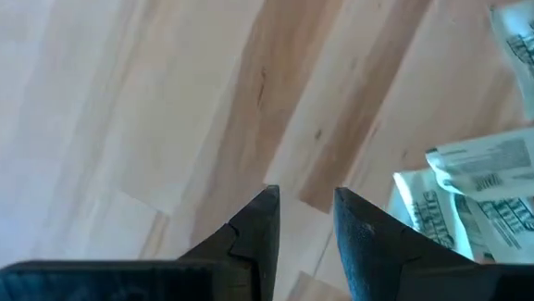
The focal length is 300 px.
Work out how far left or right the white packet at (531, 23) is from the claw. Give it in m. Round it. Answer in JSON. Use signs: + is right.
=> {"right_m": 0.12}
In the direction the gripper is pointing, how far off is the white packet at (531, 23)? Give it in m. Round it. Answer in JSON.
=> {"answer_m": 0.07}
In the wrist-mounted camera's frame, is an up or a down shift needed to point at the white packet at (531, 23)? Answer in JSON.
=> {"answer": "up"}
